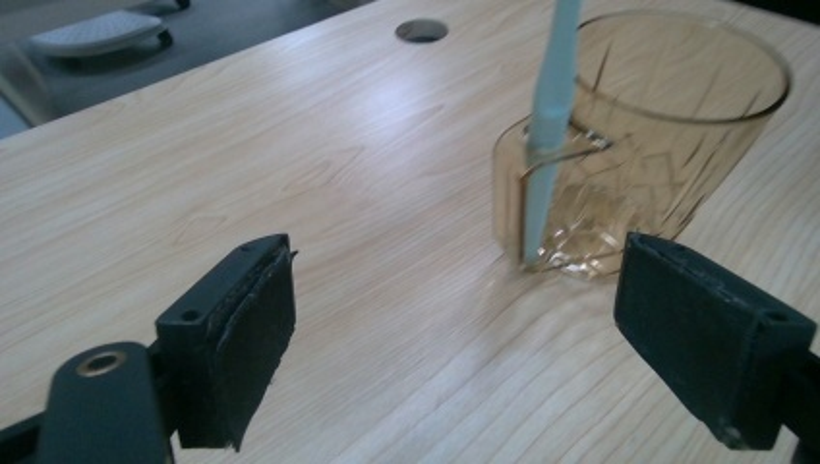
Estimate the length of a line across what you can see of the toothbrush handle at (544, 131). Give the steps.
True span ≈ 1.2 cm
Opposite edges: (529, 128), (565, 135)
Span in pixels = √((565 − 529)² + (135 − 128)²) = 37 px
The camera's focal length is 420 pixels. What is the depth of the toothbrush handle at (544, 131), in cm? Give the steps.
Distance = focal length × true span ÷ span in pixels = 420 × 1.2 ÷ 37 = 13.6 cm
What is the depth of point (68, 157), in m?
0.29
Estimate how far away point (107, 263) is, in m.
0.23
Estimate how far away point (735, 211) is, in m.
0.23
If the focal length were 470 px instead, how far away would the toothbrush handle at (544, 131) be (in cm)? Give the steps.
Distance = focal length × true span ÷ span in pixels = 470 × 1.2 ÷ 37 = 15.2 cm
